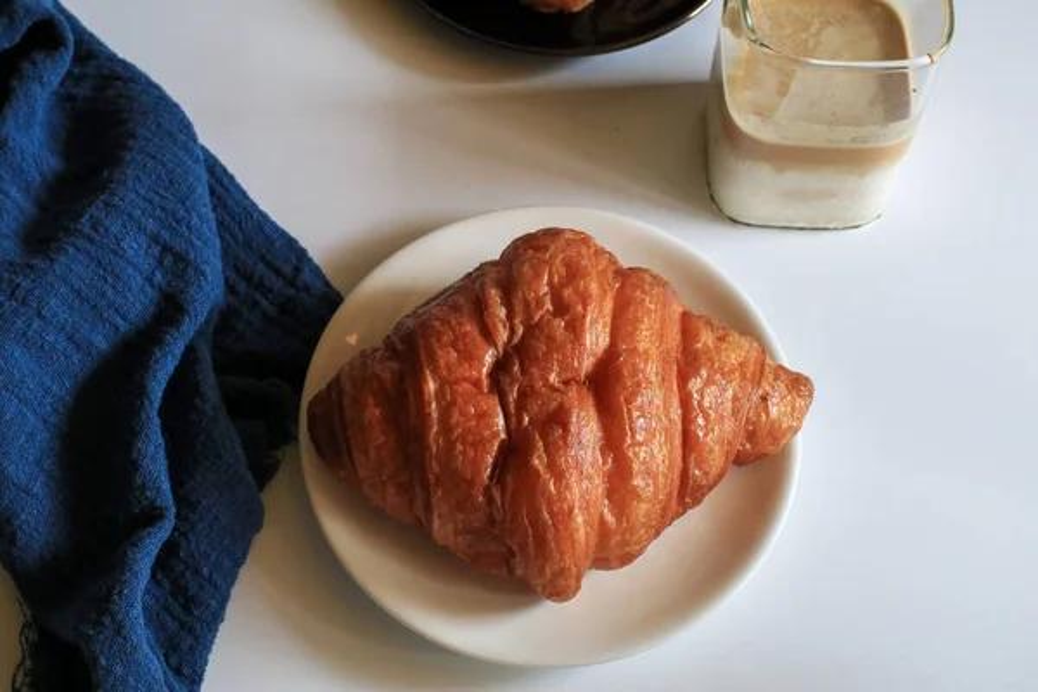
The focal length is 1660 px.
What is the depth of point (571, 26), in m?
0.65
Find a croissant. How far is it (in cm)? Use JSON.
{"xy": [551, 412], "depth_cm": 50.8}
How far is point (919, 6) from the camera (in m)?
0.59
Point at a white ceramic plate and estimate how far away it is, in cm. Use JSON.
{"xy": [604, 595], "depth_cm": 54.1}
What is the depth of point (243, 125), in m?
0.65
